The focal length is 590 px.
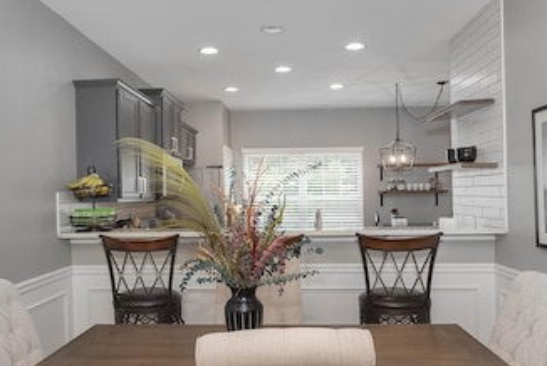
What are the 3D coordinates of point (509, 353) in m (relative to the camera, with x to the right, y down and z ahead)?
(0.86, 0.64, 2.30)

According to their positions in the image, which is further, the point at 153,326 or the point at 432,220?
the point at 432,220

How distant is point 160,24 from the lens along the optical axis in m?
4.16

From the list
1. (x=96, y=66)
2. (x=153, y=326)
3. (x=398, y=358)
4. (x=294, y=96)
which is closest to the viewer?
(x=398, y=358)

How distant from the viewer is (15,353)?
2020mm

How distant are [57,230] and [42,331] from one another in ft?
2.22

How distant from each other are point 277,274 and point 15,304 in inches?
41.4

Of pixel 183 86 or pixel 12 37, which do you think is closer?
pixel 12 37

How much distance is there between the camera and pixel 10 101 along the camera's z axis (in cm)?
312

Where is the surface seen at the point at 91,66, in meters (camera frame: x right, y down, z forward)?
(-1.42, -0.90, 4.47)

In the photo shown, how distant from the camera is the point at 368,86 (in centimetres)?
695

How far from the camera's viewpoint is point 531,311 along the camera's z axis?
2.20 m

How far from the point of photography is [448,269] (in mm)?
3948

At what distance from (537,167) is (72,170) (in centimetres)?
292

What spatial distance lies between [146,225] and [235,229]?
3.63 m

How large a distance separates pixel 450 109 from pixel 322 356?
11.3 ft

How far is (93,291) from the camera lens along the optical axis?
3890 millimetres

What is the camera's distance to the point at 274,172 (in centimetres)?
857

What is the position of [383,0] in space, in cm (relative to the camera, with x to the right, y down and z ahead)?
(67, -114, 392)

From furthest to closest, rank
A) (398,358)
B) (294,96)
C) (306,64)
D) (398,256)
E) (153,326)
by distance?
1. (294,96)
2. (306,64)
3. (398,256)
4. (153,326)
5. (398,358)

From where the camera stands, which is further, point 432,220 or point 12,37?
point 432,220

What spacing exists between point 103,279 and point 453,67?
3225 millimetres

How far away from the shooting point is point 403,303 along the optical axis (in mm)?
3336
